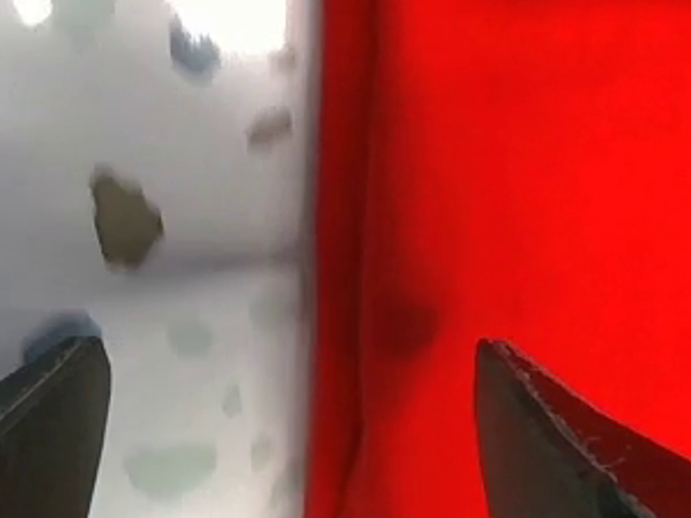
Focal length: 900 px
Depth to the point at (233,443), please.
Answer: Approx. 18.5cm.
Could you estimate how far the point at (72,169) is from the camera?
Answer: Approx. 13.7cm.
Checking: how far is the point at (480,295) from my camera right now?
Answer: Approx. 17.8cm.
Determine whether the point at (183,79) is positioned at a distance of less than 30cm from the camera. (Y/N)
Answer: Y.
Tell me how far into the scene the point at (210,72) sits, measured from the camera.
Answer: Approx. 14.0cm.
